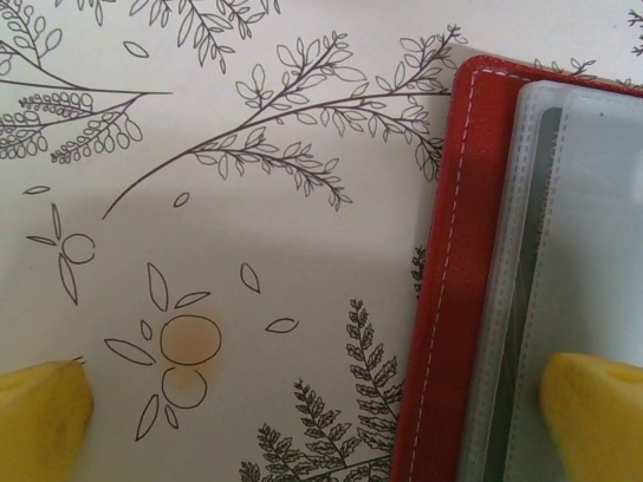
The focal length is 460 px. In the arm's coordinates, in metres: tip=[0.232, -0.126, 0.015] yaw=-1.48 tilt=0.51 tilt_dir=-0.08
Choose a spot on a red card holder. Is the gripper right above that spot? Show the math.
Red card holder: pixel (488, 83)
Where the gripper would land: (311, 371)
Offset right in the image ≈ 0.037 m
Offset up in the image ≈ 0.061 m
Image right, in the arm's axes = (cos(yaw), sin(yaw)) = (cos(-1.48), sin(-1.48)) = (0.091, -0.996)
Image up, in the arm's axes = (-sin(yaw), cos(yaw)) = (0.996, 0.091)
Move = offset right * image right + offset up * image up = 0.037 * (0.091, -0.996) + 0.061 * (0.996, 0.091) = (0.064, -0.031) m
New position = tip + move = (0.232, -0.126) + (0.064, -0.031) = (0.296, -0.157) m
Distance to move = sqrt(0.064^2 + (-0.031)^2) = 0.071 m
Lined up (within 0.02 m)? 0.071 >= 0.02, so no
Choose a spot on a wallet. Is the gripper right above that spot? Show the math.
Wallet: pixel (452, 339)
Where the gripper would land: (311, 371)
Offset right in the image ≈ 0.029 m
Offset up in the image ≈ 0.007 m
Image right, in the arm's axes = (cos(yaw), sin(yaw)) = (cos(-1.48), sin(-1.48)) = (0.091, -0.996)
Image up, in the arm's axes = (-sin(yaw), cos(yaw)) = (0.996, 0.091)
Move = offset right * image right + offset up * image up = 0.029 * (0.091, -0.996) + 0.007 * (0.996, 0.091) = (0.010, -0.028) m
New position = tip + move = (0.232, -0.126) + (0.010, -0.028) = (0.242, -0.154) m
Distance to move = sqrt(0.010^2 + (-0.028)^2) = 0.030 m
Lined up (within 0.02 m)? 0.030 >= 0.02, so no
